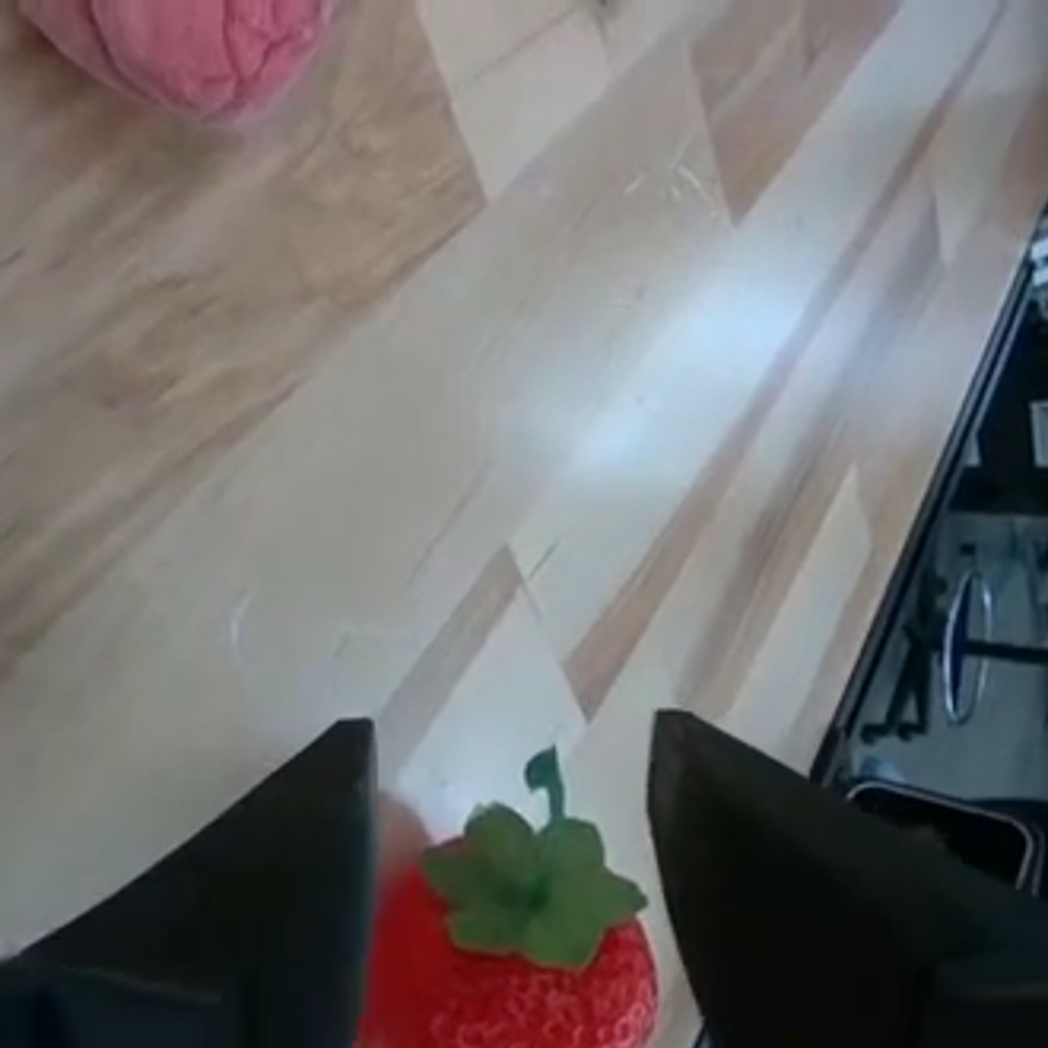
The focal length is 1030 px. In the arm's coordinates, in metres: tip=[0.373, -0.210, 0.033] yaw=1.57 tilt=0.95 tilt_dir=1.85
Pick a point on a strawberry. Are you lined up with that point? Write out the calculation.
Strawberry: at (503, 976)
Spot straight below the gripper: (277, 714)
Error right in the picture ≈ 0.010 m
Error up in the picture ≈ -0.030 m
Picture right, in the arm's axes = (cos(yaw), sin(yaw)) = (cos(1.57), sin(1.57)) = (0.001, 1.000)
Picture up, in the arm's axes = (-sin(yaw), cos(yaw)) = (-1.000, 0.001)
Move = error right × picture right + error up × picture up = 0.010 × (0.001, 1.000) + (-0.030) × (-1.000, 0.001) = (0.030, 0.010) m
Target = tip + move = (0.373, -0.210) + (0.030, 0.010) = (0.403, -0.200) m
Distance to move = √(0.030² + 0.010²) = 0.032 m
Lined up (within 0.02 m)? 0.032 ≥ 0.02, so no
